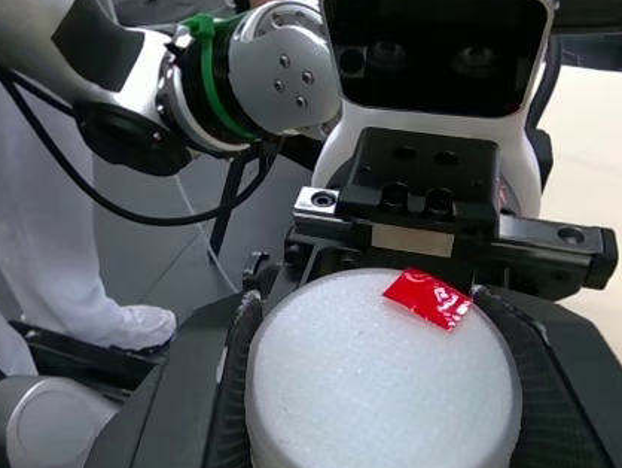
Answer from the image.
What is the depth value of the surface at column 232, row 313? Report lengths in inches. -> Roughly 3.4 in.
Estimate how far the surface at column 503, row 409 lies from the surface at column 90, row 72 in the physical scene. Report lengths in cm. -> Straight line: 27.8 cm.
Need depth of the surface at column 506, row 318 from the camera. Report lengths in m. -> 0.086 m or so.
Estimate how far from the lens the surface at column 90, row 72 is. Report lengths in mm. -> The depth is 295 mm.
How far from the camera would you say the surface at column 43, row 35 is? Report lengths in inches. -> 10.9 in.
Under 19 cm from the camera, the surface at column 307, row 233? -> yes
